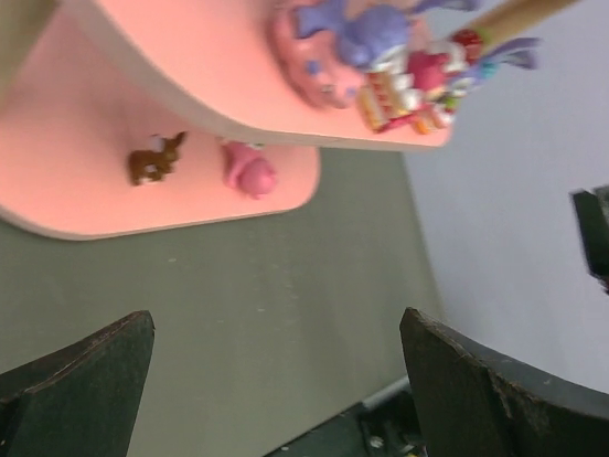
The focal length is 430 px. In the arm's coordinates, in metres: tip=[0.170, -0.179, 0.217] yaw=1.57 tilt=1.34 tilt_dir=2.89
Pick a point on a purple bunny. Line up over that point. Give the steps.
Purple bunny: pixel (378, 32)
Going straight down, the gripper lands at: (54, 372)
Error right in the image ≈ 0.033 m
Error up in the image ≈ 0.134 m
Image right, in the arm's axes = (cos(yaw), sin(yaw)) = (cos(1.57), sin(1.57)) = (0.001, 1.000)
Image up, in the arm's axes = (-sin(yaw), cos(yaw)) = (-1.000, 0.001)
Move = error right * image right + error up * image up = 0.033 * (0.001, 1.000) + 0.134 * (-1.000, 0.001) = (-0.134, 0.033) m
New position = tip + move = (0.170, -0.179) + (-0.134, 0.033) = (0.036, -0.146) m
Length of the move = sqrt((-0.134)^2 + 0.033^2) = 0.138 m
Lined up already (within 0.02 m)? 0.138 >= 0.02, so no
